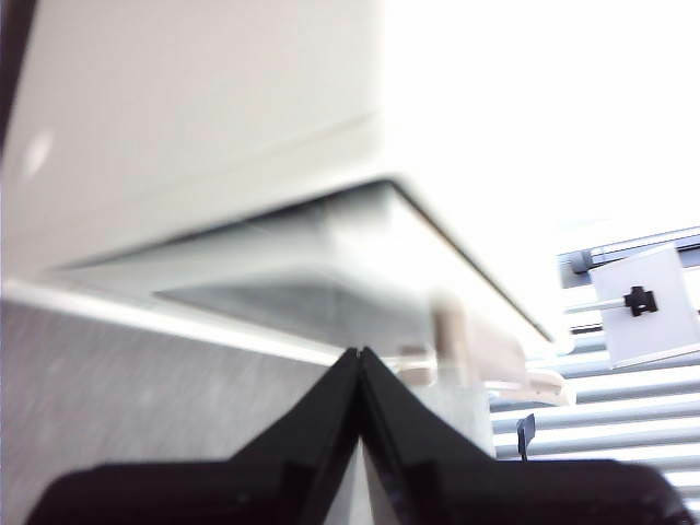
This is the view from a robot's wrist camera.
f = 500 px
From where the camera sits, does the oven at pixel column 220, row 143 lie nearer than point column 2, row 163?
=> Yes
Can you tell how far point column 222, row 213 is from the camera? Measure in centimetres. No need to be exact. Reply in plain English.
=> In this image, the depth of point column 222, row 213 is roughly 13 cm.
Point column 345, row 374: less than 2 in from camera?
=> No
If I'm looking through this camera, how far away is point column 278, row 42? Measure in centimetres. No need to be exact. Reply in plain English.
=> Measured from the camera, point column 278, row 42 is 14 cm away.
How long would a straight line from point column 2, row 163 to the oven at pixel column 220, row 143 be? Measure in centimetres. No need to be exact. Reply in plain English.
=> The distance from point column 2, row 163 to the oven at pixel column 220, row 143 is 12 cm.
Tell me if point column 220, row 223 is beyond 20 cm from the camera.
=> No
